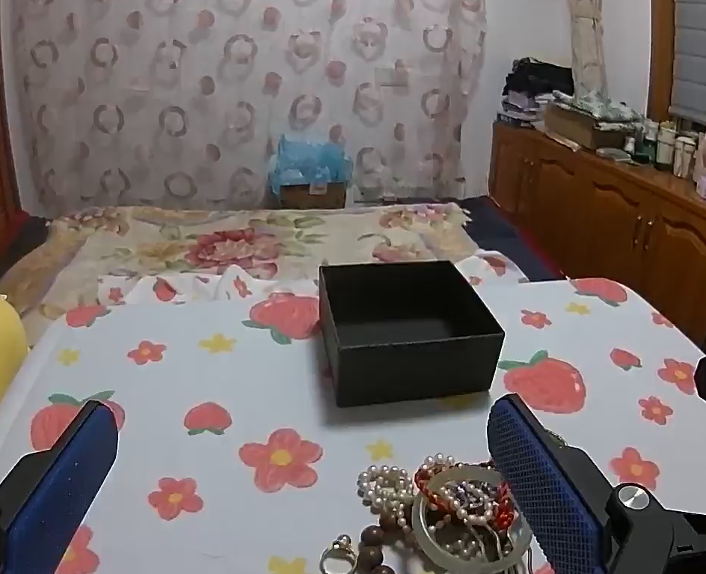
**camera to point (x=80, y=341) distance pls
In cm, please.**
38.7 cm

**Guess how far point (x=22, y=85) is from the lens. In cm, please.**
164.0 cm

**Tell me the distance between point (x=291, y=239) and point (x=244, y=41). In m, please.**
1.159 m

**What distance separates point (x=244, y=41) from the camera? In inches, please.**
73.0 in

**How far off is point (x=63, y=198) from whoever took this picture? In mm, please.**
1962 mm

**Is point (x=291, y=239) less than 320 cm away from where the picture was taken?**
yes

